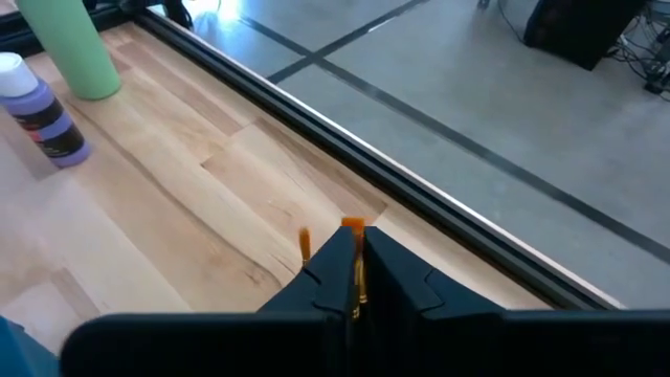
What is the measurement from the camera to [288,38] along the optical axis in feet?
6.729

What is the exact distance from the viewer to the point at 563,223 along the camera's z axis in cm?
135.9

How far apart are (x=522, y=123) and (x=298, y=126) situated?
171.5 cm

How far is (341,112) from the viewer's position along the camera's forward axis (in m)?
1.678

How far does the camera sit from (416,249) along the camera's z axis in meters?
0.289

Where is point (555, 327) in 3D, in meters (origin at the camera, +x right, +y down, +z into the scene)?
(0.023, 0.015, 0.035)

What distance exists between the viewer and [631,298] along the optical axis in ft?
3.862

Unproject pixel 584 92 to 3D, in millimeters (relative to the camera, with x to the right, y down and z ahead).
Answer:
(1440, -531, 1927)

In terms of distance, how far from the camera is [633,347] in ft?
0.118

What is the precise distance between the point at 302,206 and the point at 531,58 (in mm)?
2358

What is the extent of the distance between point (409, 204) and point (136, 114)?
300 millimetres

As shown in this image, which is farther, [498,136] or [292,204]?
[498,136]

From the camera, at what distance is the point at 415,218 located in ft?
1.010

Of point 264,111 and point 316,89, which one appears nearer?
point 264,111

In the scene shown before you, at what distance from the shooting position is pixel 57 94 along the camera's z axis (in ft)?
1.225

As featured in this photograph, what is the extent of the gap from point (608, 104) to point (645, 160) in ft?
1.383
